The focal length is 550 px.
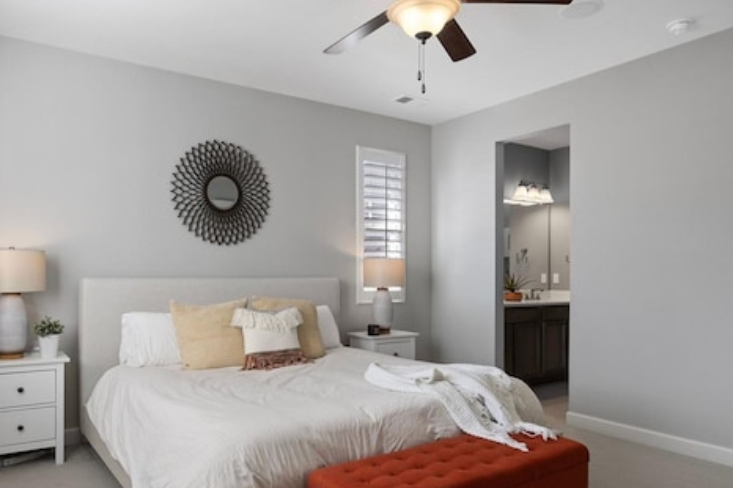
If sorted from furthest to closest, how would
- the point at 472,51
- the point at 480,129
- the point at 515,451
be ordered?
the point at 480,129 > the point at 472,51 > the point at 515,451

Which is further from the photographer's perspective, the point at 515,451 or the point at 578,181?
the point at 578,181

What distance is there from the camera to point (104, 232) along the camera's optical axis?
12.4 feet

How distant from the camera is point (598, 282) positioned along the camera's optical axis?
439 centimetres

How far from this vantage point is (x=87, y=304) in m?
3.54

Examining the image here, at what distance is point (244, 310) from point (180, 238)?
38.2 inches

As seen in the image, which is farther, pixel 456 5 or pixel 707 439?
pixel 707 439

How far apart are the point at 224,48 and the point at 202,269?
1632 mm

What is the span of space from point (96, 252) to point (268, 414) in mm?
2221

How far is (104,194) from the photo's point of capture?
3.79 metres

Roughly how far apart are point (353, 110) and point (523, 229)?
2622 millimetres

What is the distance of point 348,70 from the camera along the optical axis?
4.24 metres

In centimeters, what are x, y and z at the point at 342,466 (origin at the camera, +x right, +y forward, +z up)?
(-10, 212, -87)

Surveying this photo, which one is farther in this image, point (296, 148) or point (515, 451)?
point (296, 148)

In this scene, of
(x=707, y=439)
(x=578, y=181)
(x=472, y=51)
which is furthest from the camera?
(x=578, y=181)

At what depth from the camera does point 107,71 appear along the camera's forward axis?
152 inches

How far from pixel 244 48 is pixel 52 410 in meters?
2.64

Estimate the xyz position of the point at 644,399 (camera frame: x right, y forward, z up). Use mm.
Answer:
(1956, 4068, -1107)

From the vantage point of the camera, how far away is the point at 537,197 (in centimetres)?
654

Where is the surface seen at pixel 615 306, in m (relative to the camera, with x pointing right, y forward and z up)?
(1.83, 4.27, -0.47)

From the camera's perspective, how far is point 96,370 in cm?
351

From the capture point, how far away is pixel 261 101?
463 centimetres

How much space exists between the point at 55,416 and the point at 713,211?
14.3ft
